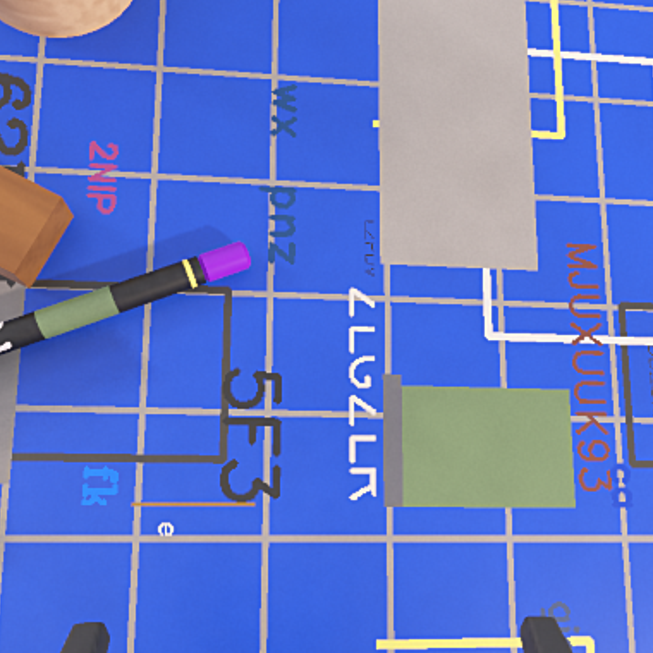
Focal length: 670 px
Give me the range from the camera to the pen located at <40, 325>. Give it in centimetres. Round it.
17 centimetres.
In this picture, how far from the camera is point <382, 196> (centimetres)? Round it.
Depth: 20 centimetres.
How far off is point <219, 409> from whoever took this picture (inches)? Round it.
7 inches or so.
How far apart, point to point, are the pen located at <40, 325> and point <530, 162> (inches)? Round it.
Close to 6 inches.
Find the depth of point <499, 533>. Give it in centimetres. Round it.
Looks like 18 centimetres.
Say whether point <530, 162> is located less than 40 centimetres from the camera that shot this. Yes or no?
yes
